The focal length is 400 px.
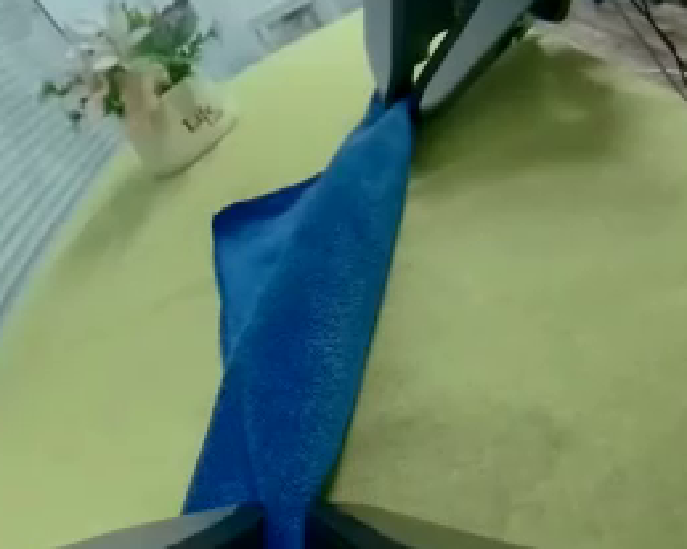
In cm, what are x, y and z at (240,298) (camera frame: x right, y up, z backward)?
(-5.2, -1.2, -19.7)

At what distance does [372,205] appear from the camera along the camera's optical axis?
0.586ft

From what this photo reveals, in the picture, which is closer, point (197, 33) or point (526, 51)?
point (526, 51)

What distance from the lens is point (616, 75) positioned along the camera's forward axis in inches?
8.05

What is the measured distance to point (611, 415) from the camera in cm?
10.1

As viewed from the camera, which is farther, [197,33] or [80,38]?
[197,33]

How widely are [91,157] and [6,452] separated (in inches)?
23.80

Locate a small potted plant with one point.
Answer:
(149, 80)

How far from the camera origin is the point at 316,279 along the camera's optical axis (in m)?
0.147

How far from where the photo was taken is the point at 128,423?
173mm

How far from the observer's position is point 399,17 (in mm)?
220

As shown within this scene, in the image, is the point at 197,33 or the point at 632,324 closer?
the point at 632,324

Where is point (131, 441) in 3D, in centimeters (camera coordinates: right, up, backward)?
(-10.0, -8.0, -16.3)

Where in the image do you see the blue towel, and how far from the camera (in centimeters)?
[298, 343], 13.4 centimeters

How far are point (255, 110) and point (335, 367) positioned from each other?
39.1cm

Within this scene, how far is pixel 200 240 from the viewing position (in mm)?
273

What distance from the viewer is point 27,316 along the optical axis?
0.335 metres

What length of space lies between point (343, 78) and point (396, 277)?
292 millimetres

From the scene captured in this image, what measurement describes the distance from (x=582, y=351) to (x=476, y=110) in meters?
0.172
